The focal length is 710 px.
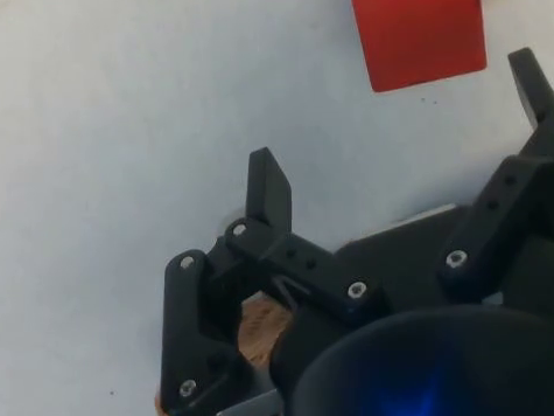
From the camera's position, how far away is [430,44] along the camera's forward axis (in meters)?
0.27

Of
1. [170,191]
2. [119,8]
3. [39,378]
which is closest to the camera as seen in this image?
[119,8]

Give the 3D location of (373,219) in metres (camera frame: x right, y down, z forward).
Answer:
(0.057, 0.007, 0.418)

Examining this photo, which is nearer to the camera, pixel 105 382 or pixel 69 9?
pixel 69 9

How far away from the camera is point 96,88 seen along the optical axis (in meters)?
0.36

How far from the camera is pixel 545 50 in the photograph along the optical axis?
33.4 cm

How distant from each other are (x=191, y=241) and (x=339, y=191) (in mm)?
97

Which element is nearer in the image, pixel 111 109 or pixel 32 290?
pixel 111 109

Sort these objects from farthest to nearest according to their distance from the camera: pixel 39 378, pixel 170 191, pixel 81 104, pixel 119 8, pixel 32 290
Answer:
pixel 39 378
pixel 32 290
pixel 170 191
pixel 81 104
pixel 119 8

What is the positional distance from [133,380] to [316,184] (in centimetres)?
23.8

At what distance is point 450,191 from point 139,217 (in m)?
0.18

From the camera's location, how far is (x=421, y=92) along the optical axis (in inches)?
13.95

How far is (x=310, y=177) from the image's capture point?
0.40 metres

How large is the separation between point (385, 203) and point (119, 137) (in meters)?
0.15

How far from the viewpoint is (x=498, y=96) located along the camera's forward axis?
0.35m

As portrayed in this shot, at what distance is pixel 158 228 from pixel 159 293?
6.2cm

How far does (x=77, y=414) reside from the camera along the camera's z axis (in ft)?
1.88

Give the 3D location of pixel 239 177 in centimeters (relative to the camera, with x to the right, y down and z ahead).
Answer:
(-2.1, -1.7, 39.6)

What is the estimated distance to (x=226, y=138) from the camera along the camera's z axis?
0.38 metres

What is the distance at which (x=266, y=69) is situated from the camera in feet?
1.14

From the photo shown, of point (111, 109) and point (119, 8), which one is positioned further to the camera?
point (111, 109)

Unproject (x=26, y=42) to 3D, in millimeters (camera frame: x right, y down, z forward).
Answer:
(-118, -78, 342)

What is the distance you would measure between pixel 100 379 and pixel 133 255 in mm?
143
